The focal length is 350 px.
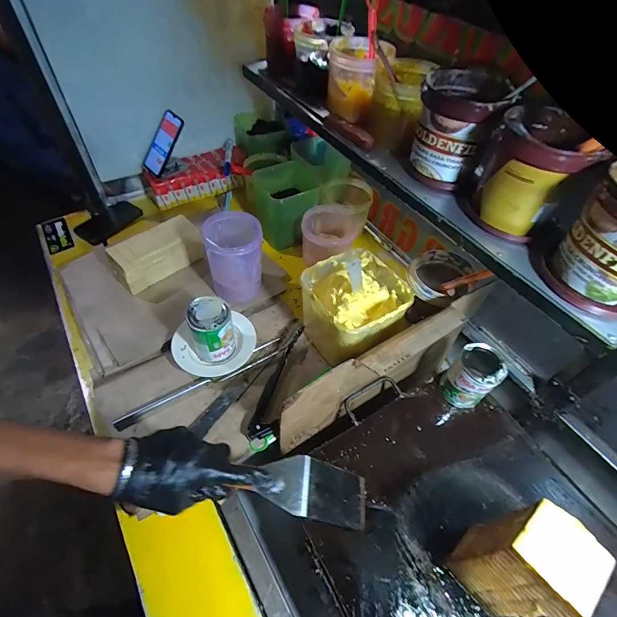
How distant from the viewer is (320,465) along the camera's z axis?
493 millimetres

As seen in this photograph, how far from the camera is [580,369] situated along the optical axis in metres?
0.57

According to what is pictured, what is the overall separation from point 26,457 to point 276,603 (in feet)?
1.14

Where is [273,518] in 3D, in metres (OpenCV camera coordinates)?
(-0.066, 0.393, 0.662)

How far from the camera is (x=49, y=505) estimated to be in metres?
1.32

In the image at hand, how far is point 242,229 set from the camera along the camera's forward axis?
715 millimetres

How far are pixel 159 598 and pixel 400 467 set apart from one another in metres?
0.38

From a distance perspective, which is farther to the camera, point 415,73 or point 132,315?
point 132,315

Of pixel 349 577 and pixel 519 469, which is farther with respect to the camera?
pixel 519 469

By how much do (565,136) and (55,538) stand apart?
1.86 meters

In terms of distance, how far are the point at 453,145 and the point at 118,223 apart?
0.83 meters

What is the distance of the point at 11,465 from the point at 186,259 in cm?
50.9

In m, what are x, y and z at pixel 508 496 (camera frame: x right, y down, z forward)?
(0.309, 0.290, 0.546)

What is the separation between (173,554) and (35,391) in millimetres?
1636

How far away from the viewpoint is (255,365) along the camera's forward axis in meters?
0.64

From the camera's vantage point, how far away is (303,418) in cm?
55.6

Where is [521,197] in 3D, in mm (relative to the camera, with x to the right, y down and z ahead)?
(270, -142, 449)

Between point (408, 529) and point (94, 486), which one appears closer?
point (94, 486)

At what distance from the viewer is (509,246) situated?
491 millimetres

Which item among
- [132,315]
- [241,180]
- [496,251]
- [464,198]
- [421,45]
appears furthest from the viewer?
[241,180]

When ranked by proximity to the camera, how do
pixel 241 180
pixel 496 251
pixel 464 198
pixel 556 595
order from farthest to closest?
pixel 241 180 → pixel 464 198 → pixel 496 251 → pixel 556 595

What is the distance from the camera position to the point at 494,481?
0.56 metres

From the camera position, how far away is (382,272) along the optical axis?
648 mm
